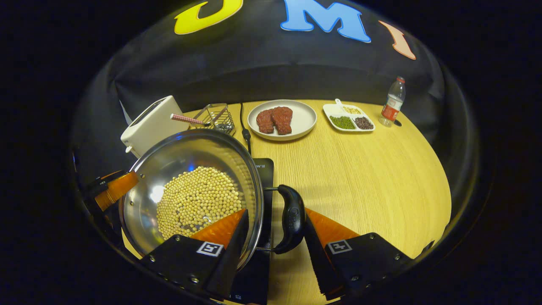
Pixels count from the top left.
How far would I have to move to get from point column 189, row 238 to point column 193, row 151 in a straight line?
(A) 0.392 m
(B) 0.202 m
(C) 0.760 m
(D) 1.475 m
(B)
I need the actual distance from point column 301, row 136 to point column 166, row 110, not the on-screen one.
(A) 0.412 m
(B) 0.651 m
(A)
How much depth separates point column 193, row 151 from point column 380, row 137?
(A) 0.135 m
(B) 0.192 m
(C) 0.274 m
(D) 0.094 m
(D)
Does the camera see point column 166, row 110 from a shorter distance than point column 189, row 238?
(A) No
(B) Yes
(A)
